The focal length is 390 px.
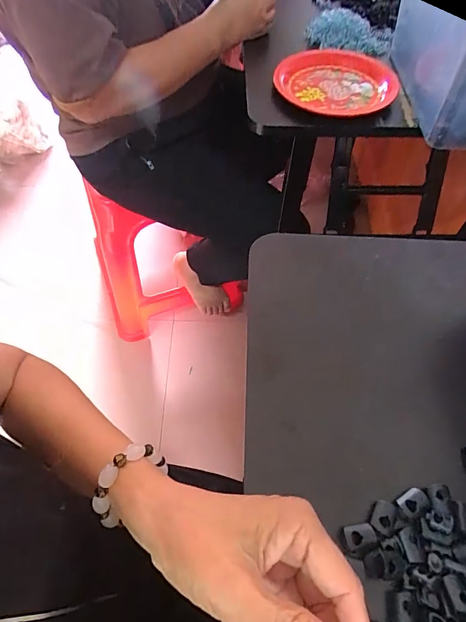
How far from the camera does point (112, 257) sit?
969mm

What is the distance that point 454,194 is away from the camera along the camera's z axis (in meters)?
0.648

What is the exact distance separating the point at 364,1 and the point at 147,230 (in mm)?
658

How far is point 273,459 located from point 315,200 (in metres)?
1.246

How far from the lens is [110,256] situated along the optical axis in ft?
3.172

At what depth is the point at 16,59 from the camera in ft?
4.976

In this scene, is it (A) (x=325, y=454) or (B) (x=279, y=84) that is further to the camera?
(B) (x=279, y=84)

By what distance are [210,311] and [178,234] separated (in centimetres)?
38.3

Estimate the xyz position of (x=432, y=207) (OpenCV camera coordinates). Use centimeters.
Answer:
(34.6, -18.0, 67.1)

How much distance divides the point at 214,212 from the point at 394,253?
0.480 m

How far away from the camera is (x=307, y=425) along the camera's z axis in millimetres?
299

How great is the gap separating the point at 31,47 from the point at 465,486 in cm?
67.8

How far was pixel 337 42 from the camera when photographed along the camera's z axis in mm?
573

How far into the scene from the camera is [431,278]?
376 mm

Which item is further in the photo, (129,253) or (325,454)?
(129,253)

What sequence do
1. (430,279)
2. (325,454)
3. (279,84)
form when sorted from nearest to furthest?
(325,454)
(430,279)
(279,84)

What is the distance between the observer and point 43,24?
44.7cm

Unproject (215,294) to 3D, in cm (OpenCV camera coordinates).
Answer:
(-4.6, -4.4, 103.8)

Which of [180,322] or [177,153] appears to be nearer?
[177,153]

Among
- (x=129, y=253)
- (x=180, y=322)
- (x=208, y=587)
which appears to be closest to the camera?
(x=208, y=587)

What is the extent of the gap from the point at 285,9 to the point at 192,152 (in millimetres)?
321

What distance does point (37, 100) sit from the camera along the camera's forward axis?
1.491m

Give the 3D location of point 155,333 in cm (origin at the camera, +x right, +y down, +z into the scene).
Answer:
(-22.8, 6.6, 113.5)
